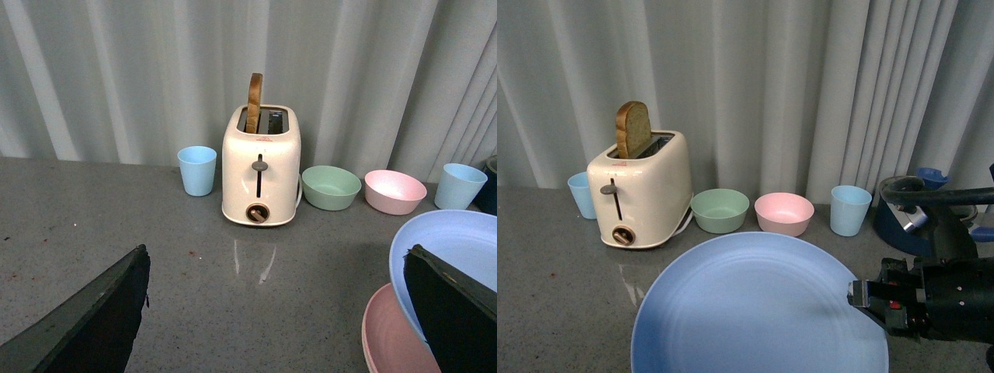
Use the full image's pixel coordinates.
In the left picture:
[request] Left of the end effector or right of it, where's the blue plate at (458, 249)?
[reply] Right.
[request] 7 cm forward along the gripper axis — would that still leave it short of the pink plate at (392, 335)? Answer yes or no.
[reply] Yes.
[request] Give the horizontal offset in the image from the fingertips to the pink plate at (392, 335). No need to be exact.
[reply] 7 in right.
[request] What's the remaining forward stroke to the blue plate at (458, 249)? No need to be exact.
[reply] 8 in.
